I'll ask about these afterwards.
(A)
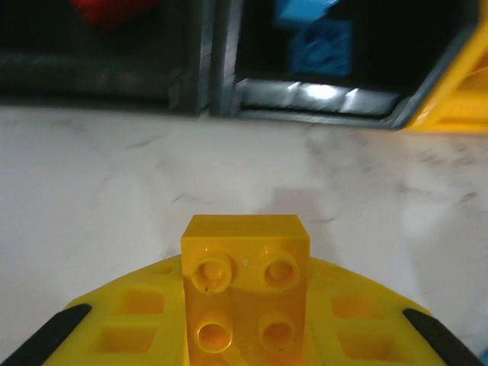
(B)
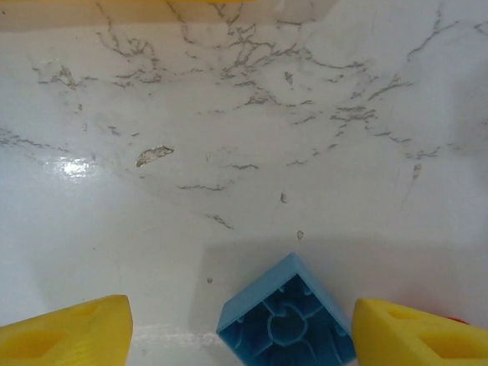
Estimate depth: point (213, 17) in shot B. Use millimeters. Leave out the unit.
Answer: 113
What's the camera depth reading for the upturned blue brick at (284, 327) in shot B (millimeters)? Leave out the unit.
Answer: 107
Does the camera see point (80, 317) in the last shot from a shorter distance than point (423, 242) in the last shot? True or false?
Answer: True
